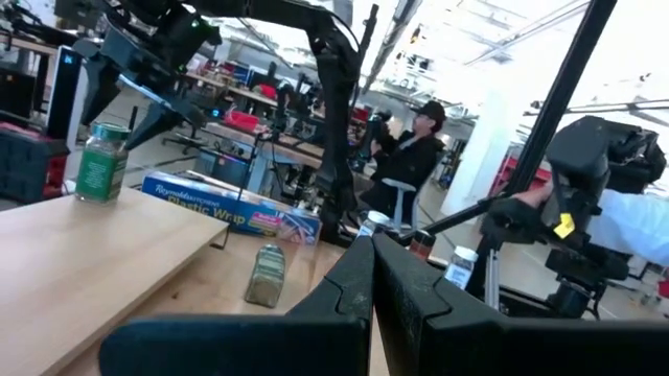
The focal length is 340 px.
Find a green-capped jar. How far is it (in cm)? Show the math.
Location: (106, 153)
Endpoints: (95, 201), (111, 125)
Apparent size = sqrt((111 - 95)^2 + (201 - 125)^2) = 78 px
Real size ≈ 10.6 cm
Distance = focal length * real size / apparent size = 340 * 10.6 / 78 = 46.2 cm
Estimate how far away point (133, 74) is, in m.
0.43
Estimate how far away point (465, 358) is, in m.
0.04
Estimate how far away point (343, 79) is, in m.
0.64
